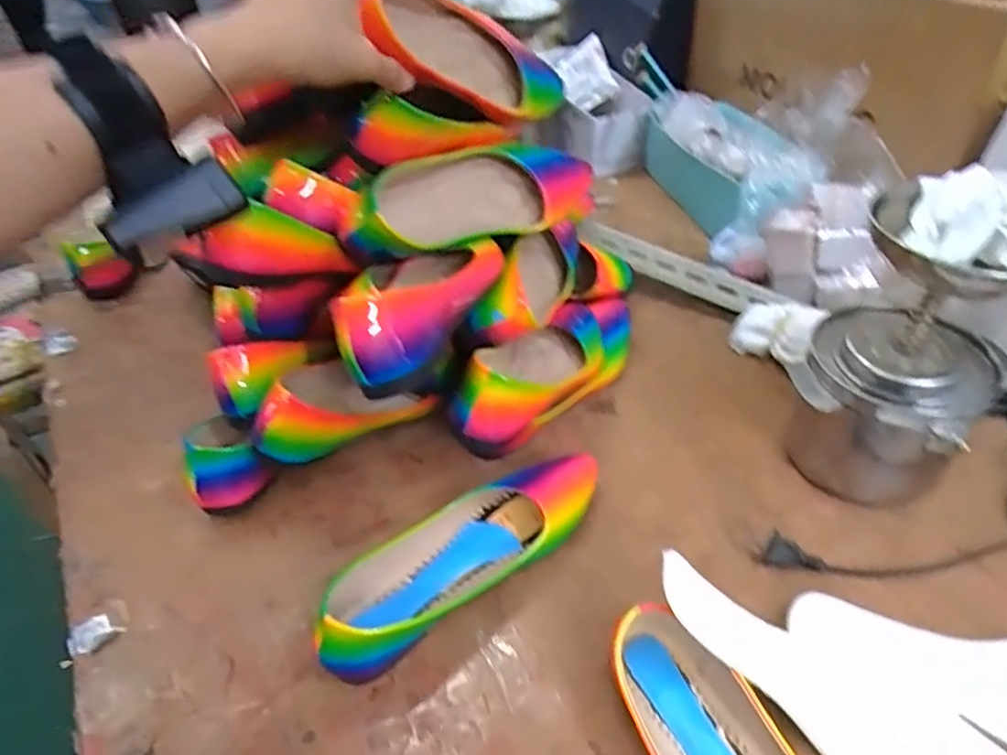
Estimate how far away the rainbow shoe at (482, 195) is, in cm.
54.2
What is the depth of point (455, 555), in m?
0.455
